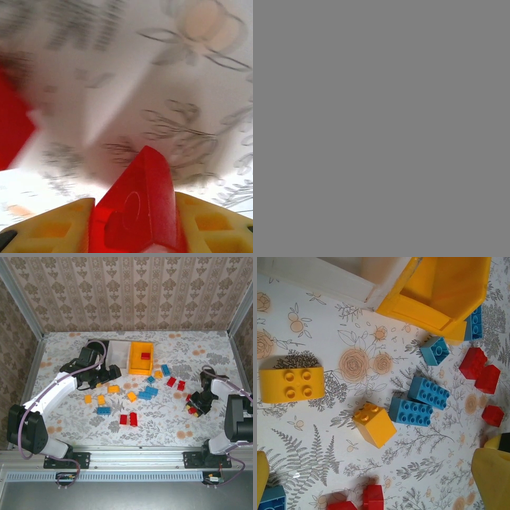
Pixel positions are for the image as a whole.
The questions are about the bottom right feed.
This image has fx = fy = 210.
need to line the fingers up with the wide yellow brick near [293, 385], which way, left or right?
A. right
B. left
B. left
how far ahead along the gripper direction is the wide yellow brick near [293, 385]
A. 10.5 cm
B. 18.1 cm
A. 10.5 cm
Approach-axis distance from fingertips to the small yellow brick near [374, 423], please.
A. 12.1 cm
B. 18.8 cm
A. 12.1 cm
